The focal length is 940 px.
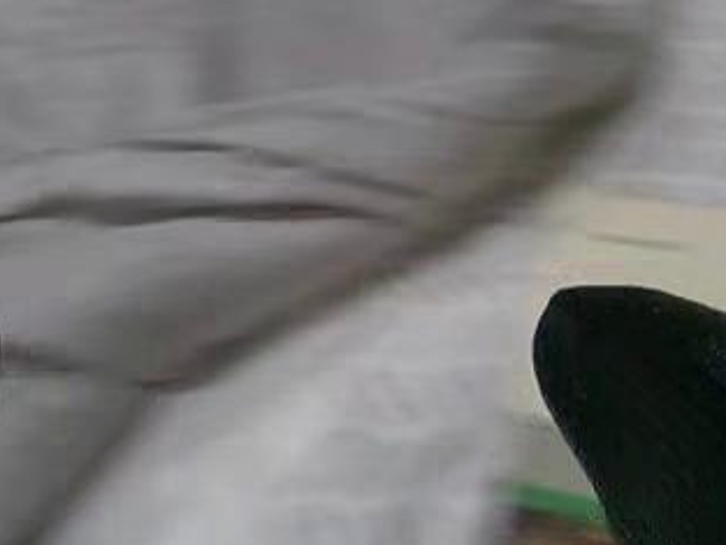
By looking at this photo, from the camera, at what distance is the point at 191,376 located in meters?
0.421

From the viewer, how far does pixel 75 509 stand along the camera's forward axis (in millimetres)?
388

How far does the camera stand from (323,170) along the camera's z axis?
0.441 metres

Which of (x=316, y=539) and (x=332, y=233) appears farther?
(x=332, y=233)

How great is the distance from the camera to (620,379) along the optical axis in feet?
0.298

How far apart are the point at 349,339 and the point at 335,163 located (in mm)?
83

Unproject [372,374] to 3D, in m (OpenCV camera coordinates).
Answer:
(0.003, 0.046, 0.429)

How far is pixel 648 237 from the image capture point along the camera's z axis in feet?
1.574

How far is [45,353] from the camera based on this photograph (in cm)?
37.1

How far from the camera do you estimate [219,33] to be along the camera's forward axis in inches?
24.36

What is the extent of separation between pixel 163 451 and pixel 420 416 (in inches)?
4.42

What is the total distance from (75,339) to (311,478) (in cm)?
11.4

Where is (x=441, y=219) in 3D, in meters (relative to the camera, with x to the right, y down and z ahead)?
(0.036, -0.026, 0.464)

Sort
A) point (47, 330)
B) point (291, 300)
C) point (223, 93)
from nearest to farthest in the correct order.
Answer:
point (47, 330) < point (291, 300) < point (223, 93)

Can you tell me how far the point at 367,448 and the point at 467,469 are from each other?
0.041 m

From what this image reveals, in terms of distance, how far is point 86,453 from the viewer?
382mm

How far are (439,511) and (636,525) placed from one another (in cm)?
30.1

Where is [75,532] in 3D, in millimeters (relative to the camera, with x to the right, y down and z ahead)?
(-121, 110, 384)

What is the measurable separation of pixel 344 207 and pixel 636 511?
35.6cm

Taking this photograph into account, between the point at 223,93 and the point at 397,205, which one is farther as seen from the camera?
the point at 223,93

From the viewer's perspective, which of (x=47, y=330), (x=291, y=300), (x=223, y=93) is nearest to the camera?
(x=47, y=330)

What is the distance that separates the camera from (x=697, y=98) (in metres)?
0.567
